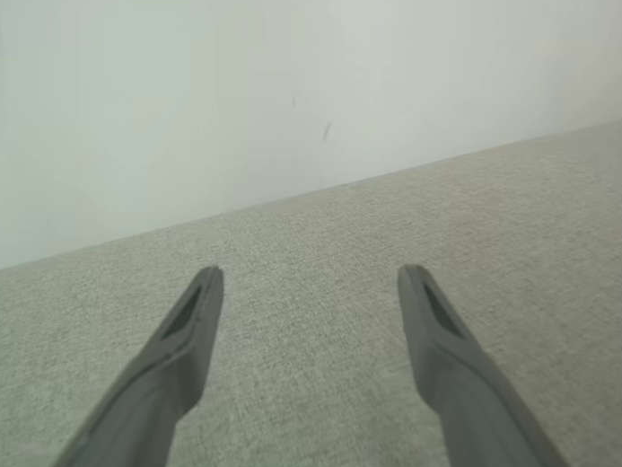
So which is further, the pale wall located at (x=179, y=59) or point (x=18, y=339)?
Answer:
The pale wall located at (x=179, y=59)
